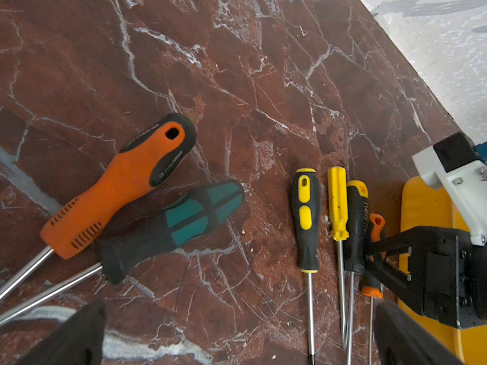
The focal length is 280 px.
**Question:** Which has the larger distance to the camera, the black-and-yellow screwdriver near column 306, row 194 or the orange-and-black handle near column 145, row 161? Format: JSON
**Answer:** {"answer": "black-and-yellow screwdriver"}

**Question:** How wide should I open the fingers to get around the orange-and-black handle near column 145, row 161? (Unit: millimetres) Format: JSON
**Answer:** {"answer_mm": 22}

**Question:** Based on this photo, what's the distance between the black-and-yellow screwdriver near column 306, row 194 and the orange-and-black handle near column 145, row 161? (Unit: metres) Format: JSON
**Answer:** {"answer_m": 0.142}

